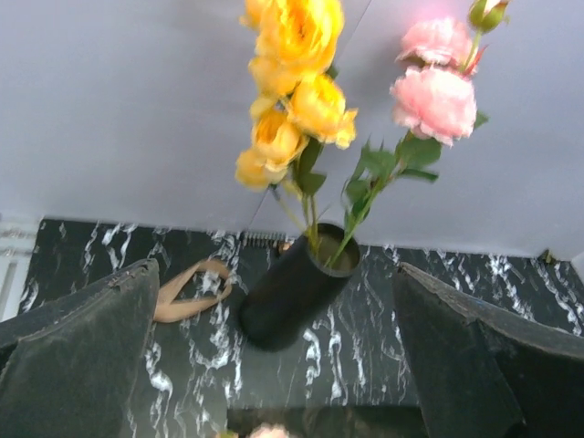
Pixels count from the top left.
Which way should I jog the tool to line it up with the vase, left or right?

right

What's the horizontal offset of the tan ribbon from the tool tip in this view, in centimeters? No need to be exact.

left 15

How much further along its pointing direction must the tool tip go to reach the level of the tan ribbon, in centimeters? No need to be exact. Digits only.

17

how much further does the gripper need to advance to be level with the vase
[centimeters] No need to be exact. Digits only.

15

